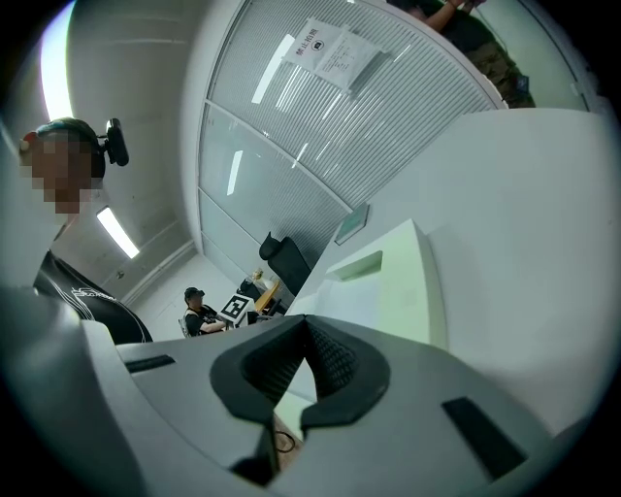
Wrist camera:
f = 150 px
Please report the distance between the lens and point <260, 293>. [metres]
Answer: 2.64 m
Point <242, 342> — depth? [metres]
Answer: 0.06 m
Quick one: depth of point <374, 215>? [metres]
Answer: 0.57 m
How far is point <260, 293> located from point <244, 250>? [metres]
Answer: 1.04 m
Say the depth of point <244, 250>. [metres]
Answer: 2.03 m
